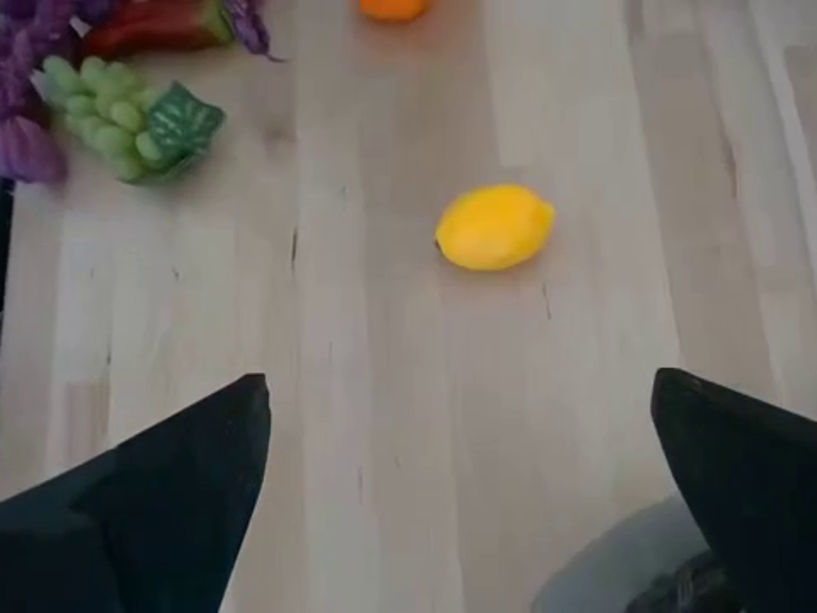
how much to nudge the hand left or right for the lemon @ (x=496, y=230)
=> My estimate is 3.6cm right.
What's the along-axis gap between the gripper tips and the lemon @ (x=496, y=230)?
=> About 21.6cm.
